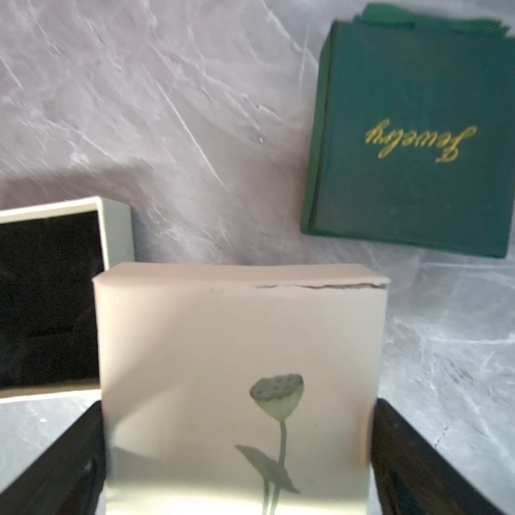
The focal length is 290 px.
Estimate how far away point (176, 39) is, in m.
0.16
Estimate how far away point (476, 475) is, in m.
0.16
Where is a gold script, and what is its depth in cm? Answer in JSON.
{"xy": [399, 136], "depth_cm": 12.1}
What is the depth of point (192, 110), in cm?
16.0
